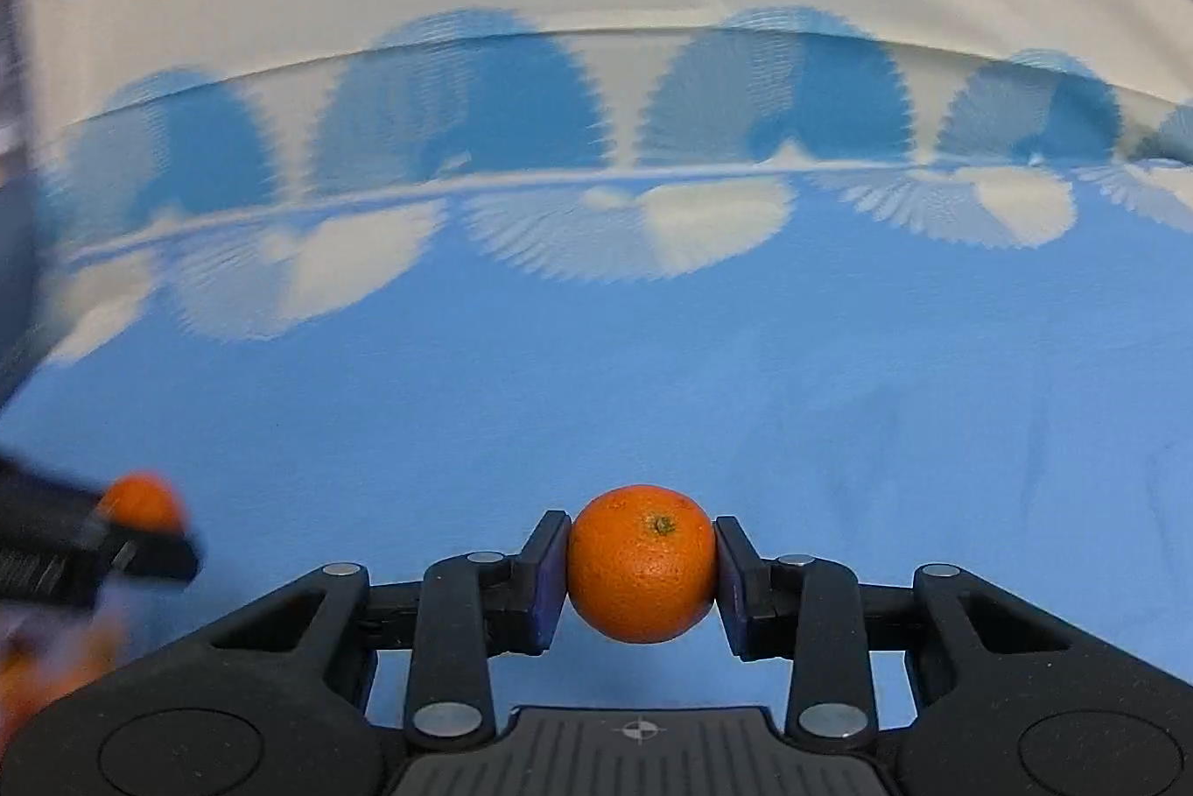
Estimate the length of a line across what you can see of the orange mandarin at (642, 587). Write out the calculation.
Physical size ≈ 3.3 cm
Opposite edges: (642, 486), (642, 644)
Apparent size = 644 - 486 = 158 px
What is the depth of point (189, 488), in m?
0.326
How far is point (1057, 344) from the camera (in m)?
0.367
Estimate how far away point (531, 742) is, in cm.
5.5
